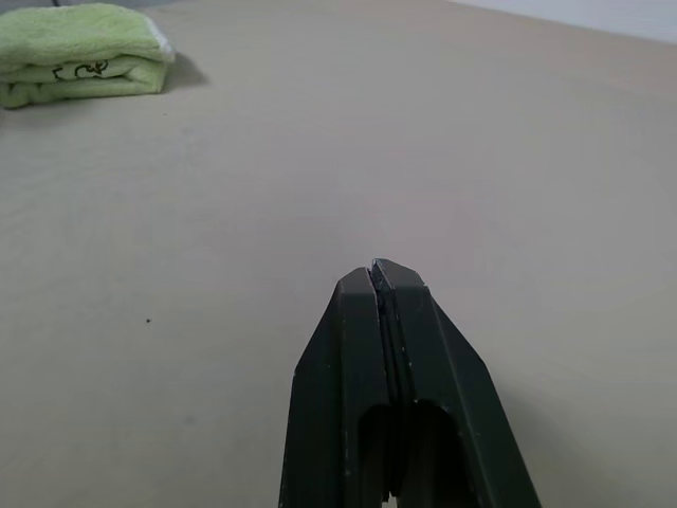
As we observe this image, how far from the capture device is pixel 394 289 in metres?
0.074

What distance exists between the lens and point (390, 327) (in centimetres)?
6.9

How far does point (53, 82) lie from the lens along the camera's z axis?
342 millimetres

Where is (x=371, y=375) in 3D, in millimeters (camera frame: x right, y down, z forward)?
(6, 18, 61)

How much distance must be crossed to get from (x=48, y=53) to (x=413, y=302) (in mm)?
383

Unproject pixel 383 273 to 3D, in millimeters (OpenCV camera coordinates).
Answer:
(10, 4, 84)

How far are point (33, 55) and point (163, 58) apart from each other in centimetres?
9.5

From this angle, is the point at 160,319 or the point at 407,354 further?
the point at 160,319

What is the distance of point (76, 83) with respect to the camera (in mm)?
347

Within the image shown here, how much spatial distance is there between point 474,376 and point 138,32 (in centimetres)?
40.6

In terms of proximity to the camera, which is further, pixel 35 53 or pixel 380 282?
pixel 35 53

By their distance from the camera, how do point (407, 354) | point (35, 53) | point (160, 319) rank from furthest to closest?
point (35, 53) > point (160, 319) > point (407, 354)

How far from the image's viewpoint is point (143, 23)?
0.370 meters

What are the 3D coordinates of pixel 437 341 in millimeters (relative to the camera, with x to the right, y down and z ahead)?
(16, 14, 66)

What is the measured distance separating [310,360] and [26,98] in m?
0.402

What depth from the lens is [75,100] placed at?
360 millimetres

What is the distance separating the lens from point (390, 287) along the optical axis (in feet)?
0.247

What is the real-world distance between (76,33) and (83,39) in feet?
0.061

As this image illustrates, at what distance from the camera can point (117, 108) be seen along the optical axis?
1.133ft

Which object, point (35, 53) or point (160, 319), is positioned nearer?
point (160, 319)

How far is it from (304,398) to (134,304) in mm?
141

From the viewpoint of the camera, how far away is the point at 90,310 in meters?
0.179

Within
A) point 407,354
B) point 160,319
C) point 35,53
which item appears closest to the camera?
point 407,354
